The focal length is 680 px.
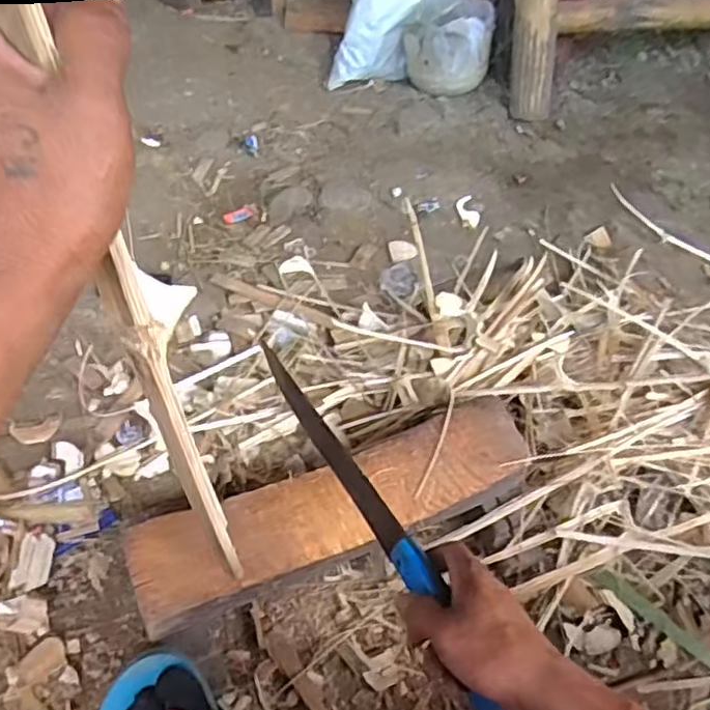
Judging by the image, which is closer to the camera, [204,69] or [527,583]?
[527,583]

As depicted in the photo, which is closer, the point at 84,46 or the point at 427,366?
the point at 84,46

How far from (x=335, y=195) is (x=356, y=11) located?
441mm

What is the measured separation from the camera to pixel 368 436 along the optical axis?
0.89 m

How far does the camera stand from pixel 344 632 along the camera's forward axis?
73.9 cm

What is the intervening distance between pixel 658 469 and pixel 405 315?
39.2 cm

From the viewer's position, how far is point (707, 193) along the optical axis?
1.35 meters

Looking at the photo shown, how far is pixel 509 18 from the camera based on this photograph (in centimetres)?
141.0

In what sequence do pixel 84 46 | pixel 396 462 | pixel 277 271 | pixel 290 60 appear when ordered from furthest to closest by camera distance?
pixel 290 60, pixel 277 271, pixel 396 462, pixel 84 46

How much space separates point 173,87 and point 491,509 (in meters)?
1.10

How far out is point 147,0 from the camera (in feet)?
5.33

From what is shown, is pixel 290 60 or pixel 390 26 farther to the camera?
pixel 290 60

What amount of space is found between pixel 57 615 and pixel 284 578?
9.97 inches

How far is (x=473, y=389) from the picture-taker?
87.7 cm

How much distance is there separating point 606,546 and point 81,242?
714 millimetres

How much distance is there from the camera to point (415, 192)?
1.25 m

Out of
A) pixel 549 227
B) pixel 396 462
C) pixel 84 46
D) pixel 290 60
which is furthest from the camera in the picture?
pixel 290 60

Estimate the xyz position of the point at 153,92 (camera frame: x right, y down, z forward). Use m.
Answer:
(-0.411, -0.536, 1.381)

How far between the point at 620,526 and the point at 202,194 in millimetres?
873

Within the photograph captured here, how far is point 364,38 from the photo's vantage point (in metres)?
1.39

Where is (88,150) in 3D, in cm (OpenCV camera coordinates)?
(-8.9, -6.8, 22.6)

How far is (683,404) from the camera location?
34.17 inches

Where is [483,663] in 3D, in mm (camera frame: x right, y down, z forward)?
(78, 188, 416)
